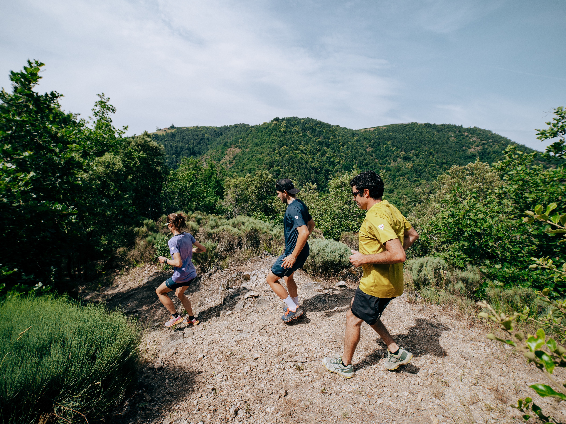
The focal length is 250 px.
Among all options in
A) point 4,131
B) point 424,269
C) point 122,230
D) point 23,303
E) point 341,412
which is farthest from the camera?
point 122,230

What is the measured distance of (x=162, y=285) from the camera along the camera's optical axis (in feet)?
14.1

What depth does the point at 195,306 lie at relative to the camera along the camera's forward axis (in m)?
5.72

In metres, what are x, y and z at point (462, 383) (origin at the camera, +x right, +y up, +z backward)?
(1.93, -1.84, -2.60)

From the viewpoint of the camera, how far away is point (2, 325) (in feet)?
8.79

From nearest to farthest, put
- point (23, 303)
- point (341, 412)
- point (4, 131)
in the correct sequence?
1. point (341, 412)
2. point (23, 303)
3. point (4, 131)

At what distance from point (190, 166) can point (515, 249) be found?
42.7 meters

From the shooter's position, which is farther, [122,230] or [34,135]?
[122,230]

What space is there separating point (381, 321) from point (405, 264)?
421 centimetres

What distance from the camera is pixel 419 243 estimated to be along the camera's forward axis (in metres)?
14.1

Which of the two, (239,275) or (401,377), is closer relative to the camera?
(401,377)

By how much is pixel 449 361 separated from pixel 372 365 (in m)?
0.94

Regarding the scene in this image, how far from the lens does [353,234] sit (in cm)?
1334

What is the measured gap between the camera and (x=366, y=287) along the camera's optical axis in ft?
8.21

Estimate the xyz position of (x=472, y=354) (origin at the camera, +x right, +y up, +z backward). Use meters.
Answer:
(2.38, -1.79, -3.04)

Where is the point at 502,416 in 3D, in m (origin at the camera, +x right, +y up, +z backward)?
(1.97, -1.84, -2.16)

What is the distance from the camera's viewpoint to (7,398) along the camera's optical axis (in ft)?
6.77

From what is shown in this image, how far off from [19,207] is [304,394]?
512cm

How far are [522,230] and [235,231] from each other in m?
7.65

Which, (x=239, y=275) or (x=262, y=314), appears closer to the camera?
(x=262, y=314)

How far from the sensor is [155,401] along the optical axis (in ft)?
9.53

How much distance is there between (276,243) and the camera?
8832 millimetres

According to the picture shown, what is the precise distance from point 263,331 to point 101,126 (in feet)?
49.1
